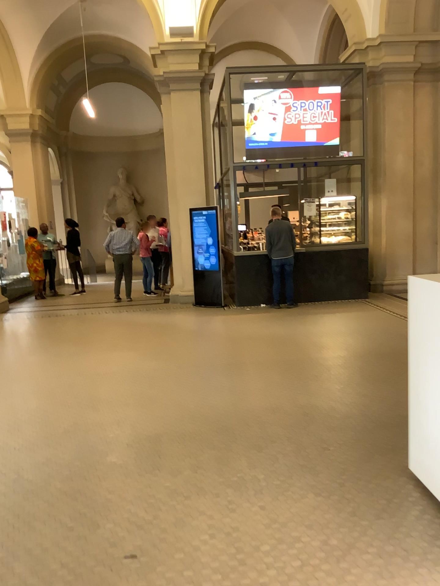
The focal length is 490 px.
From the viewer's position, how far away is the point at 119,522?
2482 millimetres

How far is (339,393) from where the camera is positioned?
411 centimetres

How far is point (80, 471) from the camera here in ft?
9.90

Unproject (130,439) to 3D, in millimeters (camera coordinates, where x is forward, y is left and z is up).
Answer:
(3428, 635, -1043)

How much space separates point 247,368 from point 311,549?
2.74 meters

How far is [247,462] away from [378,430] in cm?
100

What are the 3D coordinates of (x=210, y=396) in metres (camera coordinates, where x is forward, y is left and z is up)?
(4.21, 0.09, -0.90)

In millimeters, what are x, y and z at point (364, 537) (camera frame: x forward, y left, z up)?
(2271, -668, -1150)

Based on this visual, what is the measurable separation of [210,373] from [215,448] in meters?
1.62

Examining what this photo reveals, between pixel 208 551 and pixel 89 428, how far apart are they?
5.65 ft

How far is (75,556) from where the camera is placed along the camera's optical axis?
2242mm

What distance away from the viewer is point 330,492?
105 inches

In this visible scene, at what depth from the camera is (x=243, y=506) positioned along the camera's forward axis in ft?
8.44

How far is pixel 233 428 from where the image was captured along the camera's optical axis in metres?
3.54

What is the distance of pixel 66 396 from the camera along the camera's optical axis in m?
4.37

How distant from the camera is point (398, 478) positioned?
278 cm
